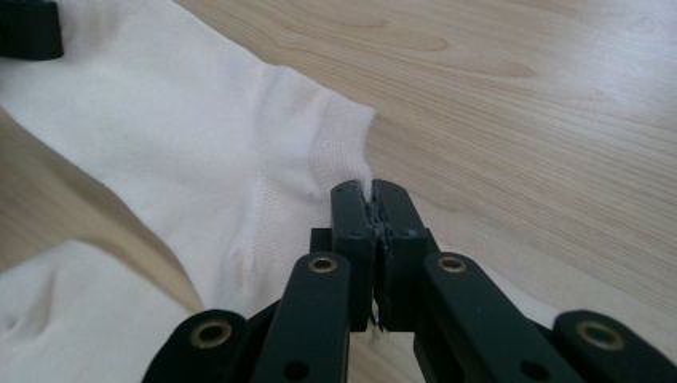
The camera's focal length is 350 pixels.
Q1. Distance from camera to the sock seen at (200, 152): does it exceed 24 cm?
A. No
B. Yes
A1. A.

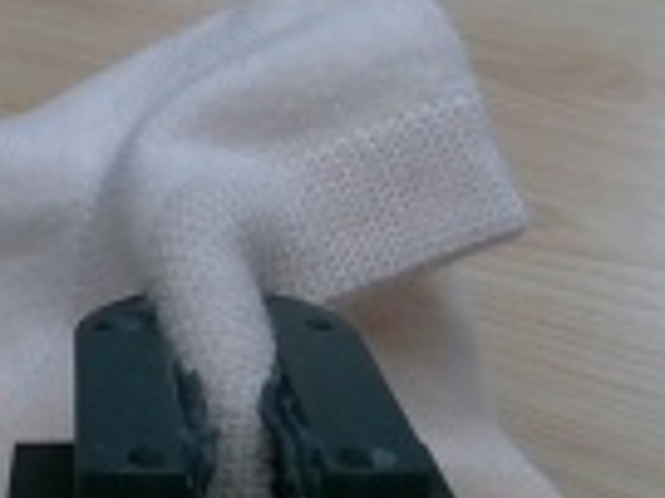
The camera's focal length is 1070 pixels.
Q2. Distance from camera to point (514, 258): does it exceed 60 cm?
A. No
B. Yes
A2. A.

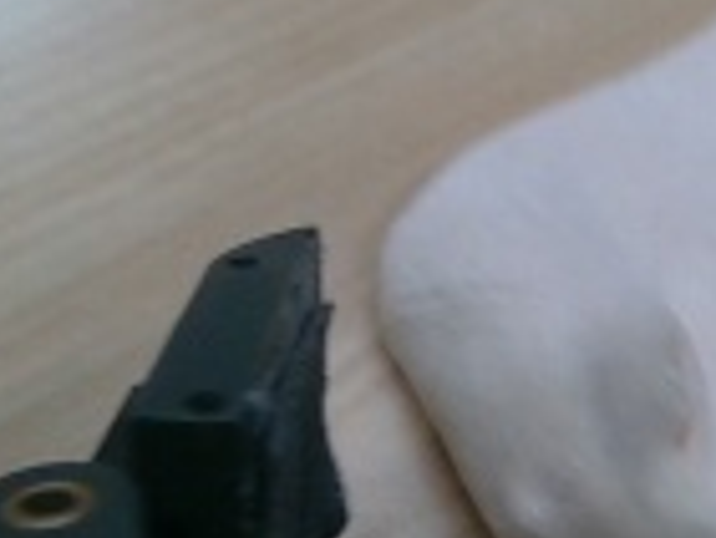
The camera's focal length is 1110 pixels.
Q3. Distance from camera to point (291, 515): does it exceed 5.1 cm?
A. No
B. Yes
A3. B.

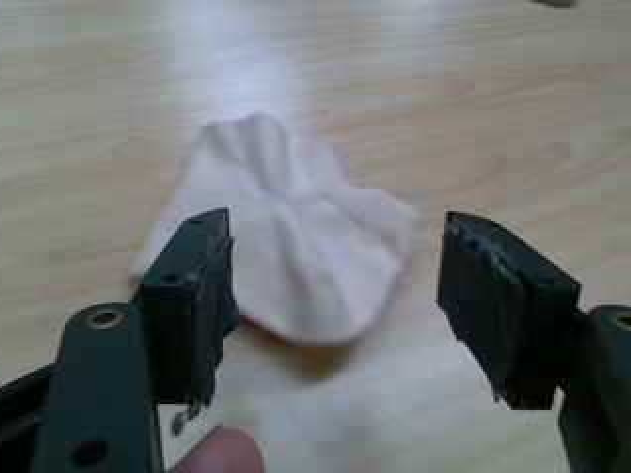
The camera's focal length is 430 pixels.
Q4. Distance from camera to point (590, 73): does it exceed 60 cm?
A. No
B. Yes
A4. A.

